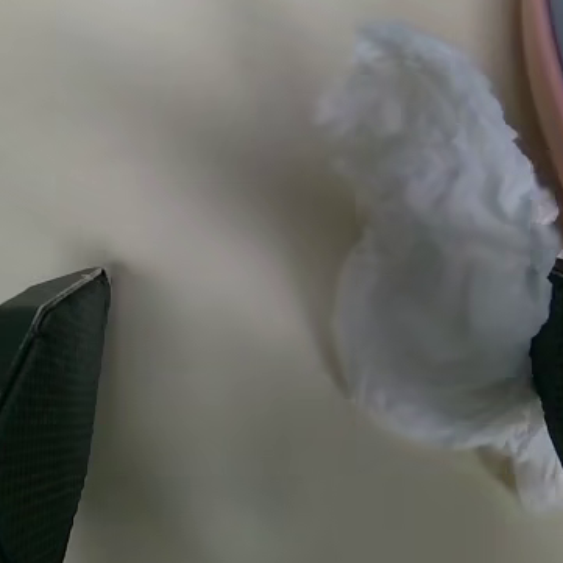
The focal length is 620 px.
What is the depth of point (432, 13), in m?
0.134
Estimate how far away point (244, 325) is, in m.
0.109
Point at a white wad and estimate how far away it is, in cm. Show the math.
Position in the image: (445, 287)
Edge pixels: (427, 37), (459, 447)
Apparent size = √((459 − 427)² + (447 − 37)²) = 411 px
True size ≈ 5.8 cm
Depth = focal length × true size ÷ apparent size = 620 × 5.8 ÷ 411 = 8.7 cm
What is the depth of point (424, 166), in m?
0.081
